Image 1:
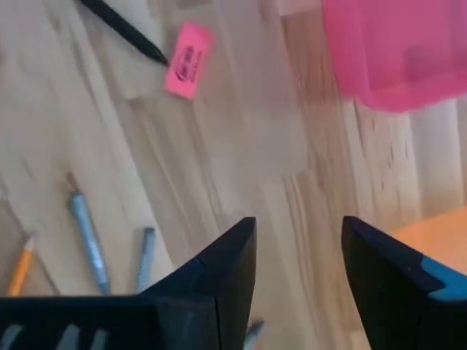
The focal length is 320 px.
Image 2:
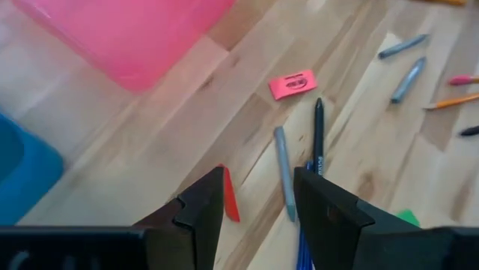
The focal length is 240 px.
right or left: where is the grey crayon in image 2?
Right.
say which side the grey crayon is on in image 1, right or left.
Left.
